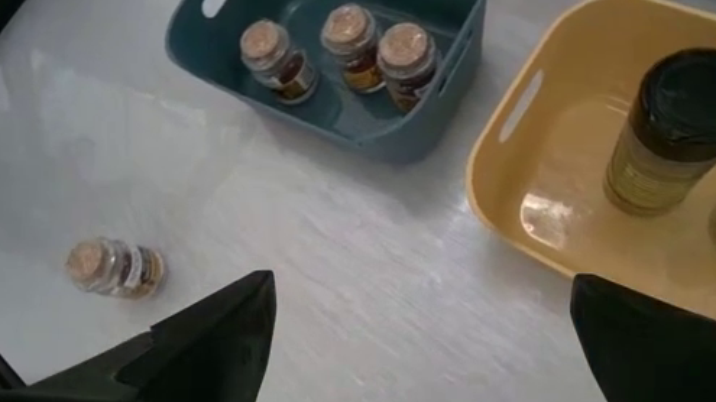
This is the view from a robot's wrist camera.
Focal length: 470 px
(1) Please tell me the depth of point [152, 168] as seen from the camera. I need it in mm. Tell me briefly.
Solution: The depth of point [152, 168] is 408 millimetres.
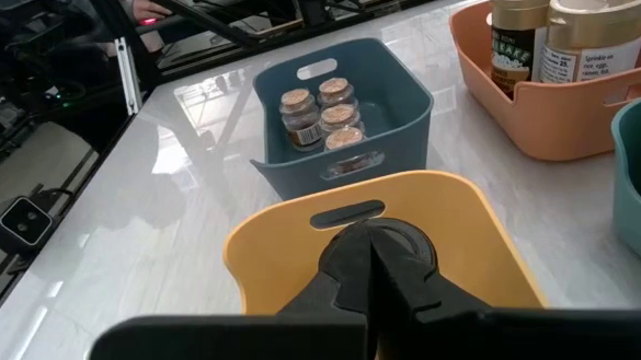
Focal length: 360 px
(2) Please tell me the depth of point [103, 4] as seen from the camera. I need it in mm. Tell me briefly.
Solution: The depth of point [103, 4] is 654 millimetres.
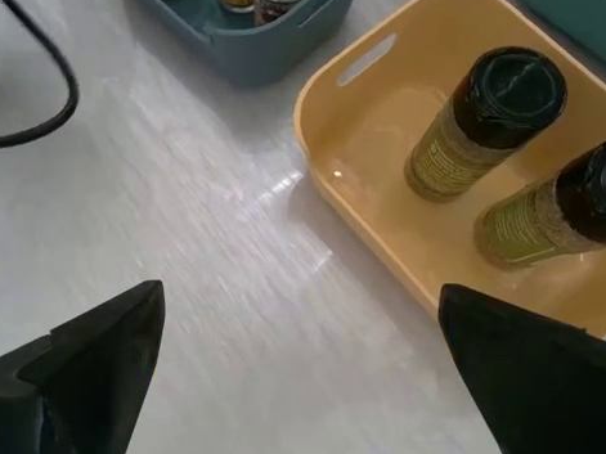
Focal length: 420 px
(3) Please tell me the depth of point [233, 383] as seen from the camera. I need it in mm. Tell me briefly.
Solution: The depth of point [233, 383] is 259 millimetres.
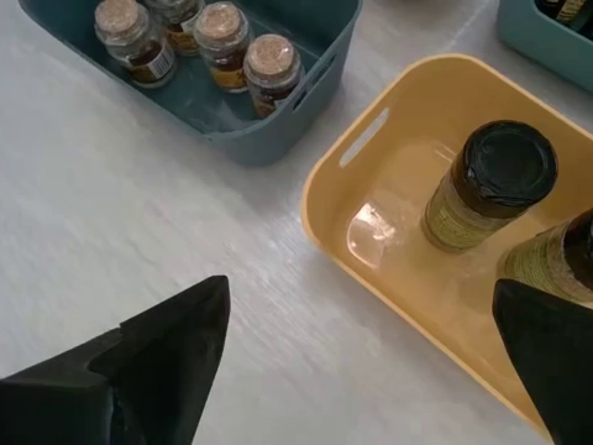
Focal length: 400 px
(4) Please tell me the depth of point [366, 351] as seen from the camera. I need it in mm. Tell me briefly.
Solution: The depth of point [366, 351] is 262 millimetres.
